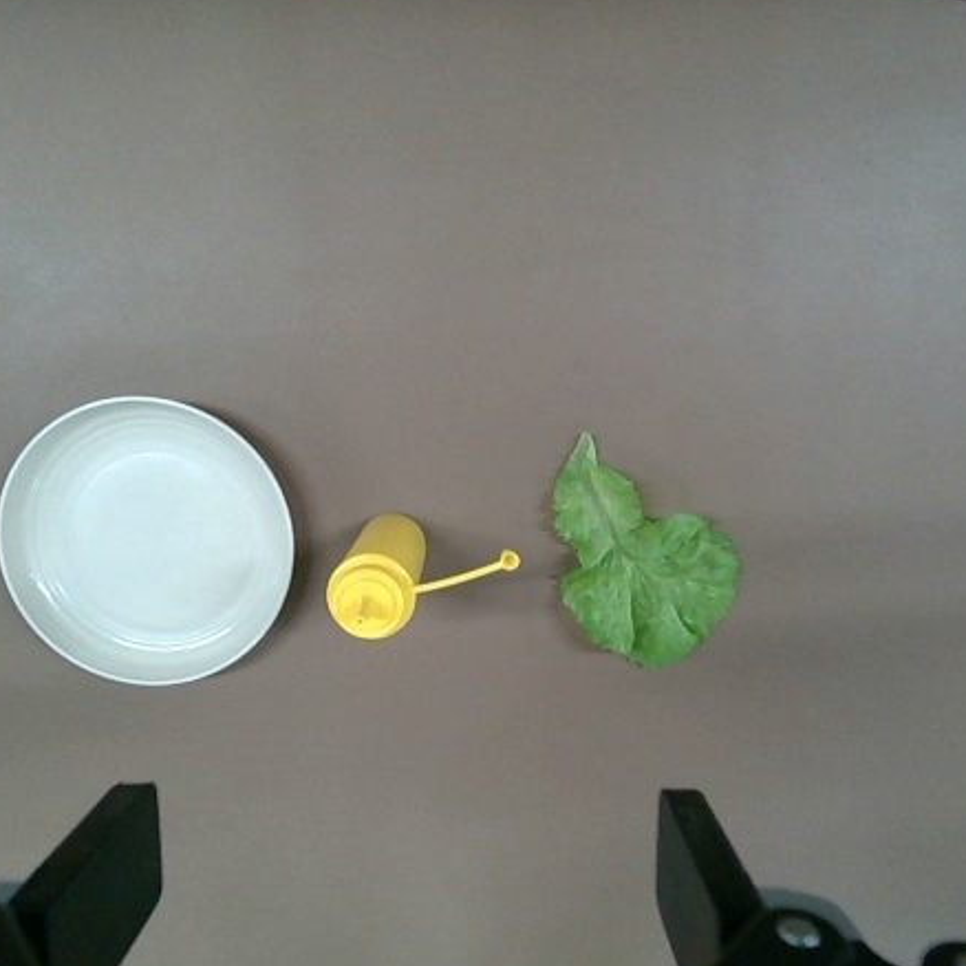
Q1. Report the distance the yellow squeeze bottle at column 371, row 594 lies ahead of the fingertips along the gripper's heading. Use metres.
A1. 0.284 metres.

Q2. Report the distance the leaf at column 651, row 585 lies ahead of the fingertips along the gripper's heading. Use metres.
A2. 0.420 metres.

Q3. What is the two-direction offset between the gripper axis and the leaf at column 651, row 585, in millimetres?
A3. 138 millimetres right and 48 millimetres down.

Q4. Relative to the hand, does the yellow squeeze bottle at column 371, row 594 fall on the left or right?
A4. Left.

